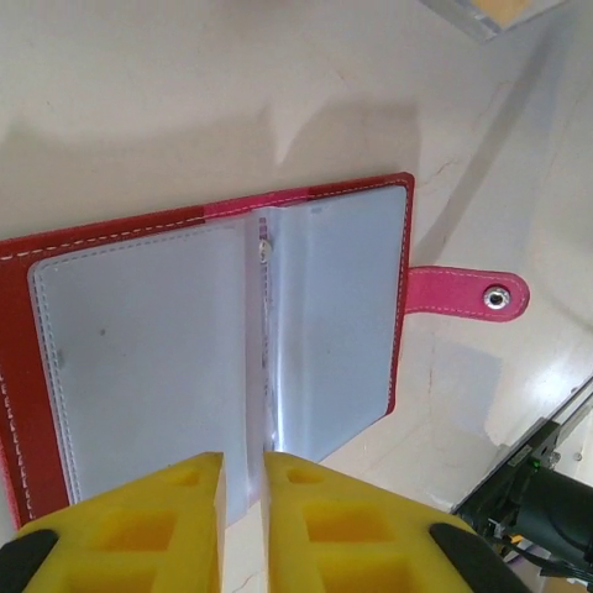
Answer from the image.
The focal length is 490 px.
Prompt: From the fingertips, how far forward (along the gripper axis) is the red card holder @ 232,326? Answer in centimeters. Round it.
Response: About 5cm

